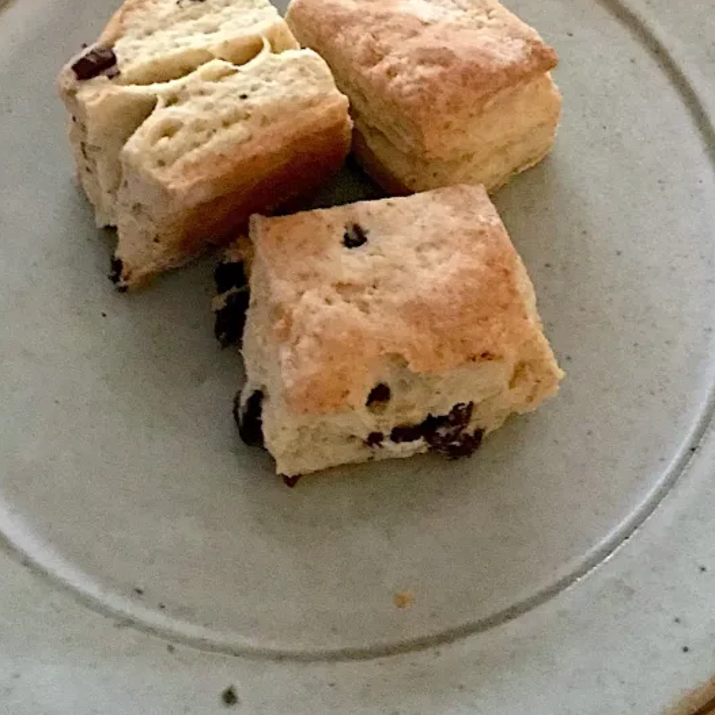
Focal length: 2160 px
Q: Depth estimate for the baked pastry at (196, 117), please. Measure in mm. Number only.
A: 413
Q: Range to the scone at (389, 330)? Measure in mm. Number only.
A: 395
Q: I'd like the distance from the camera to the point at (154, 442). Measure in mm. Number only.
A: 406
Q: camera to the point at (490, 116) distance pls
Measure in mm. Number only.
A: 428
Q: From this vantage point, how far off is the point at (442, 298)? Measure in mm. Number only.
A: 399
